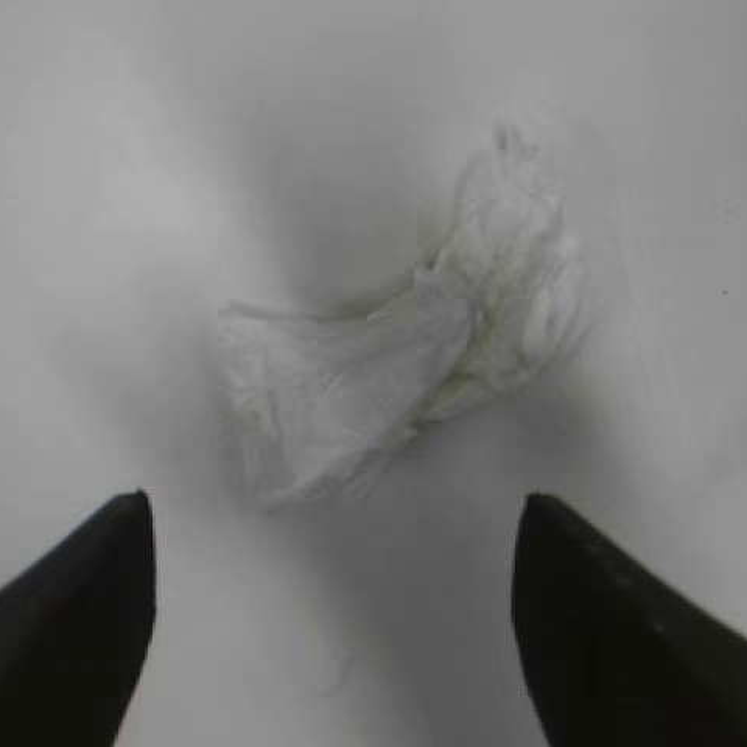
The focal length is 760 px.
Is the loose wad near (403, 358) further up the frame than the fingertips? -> Yes.
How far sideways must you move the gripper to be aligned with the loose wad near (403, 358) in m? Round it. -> Right 0.02m.
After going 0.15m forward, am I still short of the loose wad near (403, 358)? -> No.
